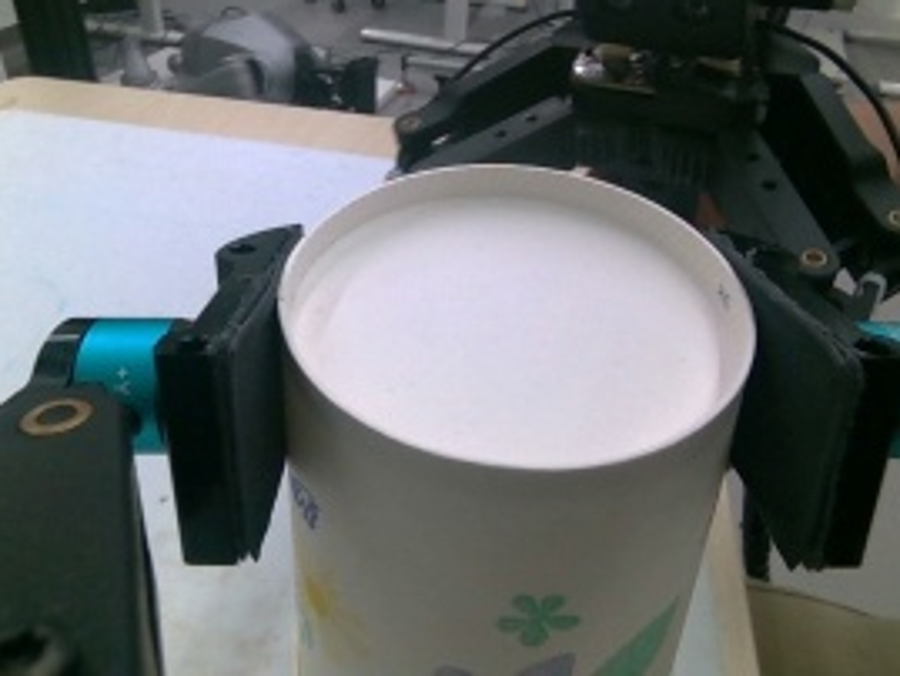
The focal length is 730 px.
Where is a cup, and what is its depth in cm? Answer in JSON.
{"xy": [516, 316], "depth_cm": 9.0}
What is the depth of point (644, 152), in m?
0.191
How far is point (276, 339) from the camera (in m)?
0.086
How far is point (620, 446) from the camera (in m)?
0.074
